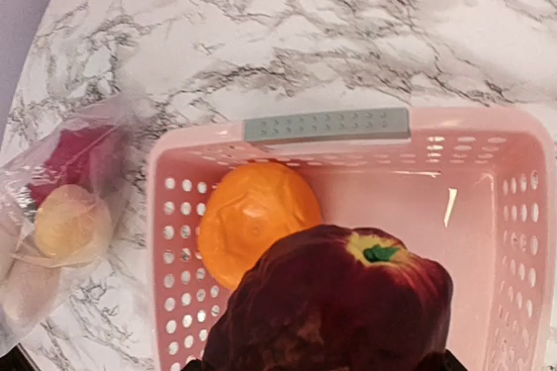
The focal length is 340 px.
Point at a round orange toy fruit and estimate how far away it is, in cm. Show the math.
Location: (262, 202)
Edges: (202, 254), (300, 177)
Apparent size = √((300 − 202)² + (254 − 177)²) = 125 px
Actual size ≈ 7.4 cm
Depth = focal length × actual size / apparent size = 340 × 7.4 / 125 = 20.1 cm
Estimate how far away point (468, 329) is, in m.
0.198
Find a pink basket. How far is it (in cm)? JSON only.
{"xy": [458, 182], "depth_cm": 20.4}
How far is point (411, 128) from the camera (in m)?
0.139
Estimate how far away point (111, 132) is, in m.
0.283
